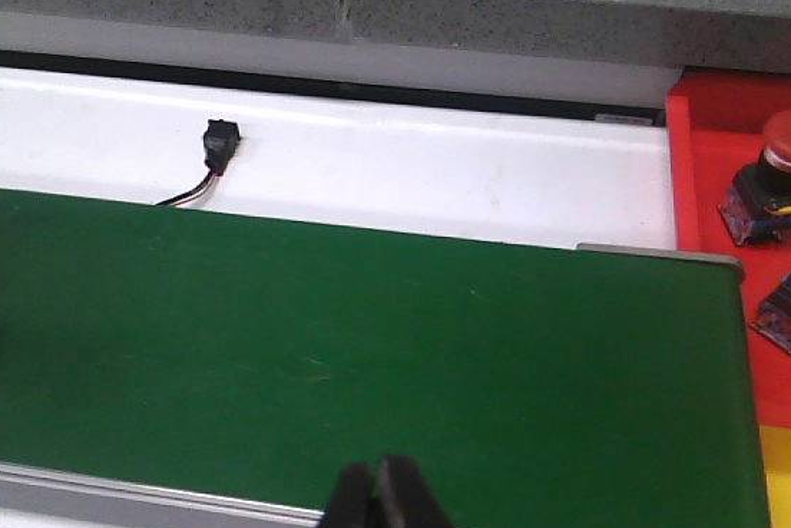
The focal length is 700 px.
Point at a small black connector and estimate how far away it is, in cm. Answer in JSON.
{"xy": [221, 138], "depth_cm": 47.9}
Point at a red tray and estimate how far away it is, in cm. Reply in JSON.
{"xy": [721, 111], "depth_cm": 46.3}
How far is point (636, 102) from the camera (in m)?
0.48
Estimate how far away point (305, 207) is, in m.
0.46
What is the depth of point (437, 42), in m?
0.45
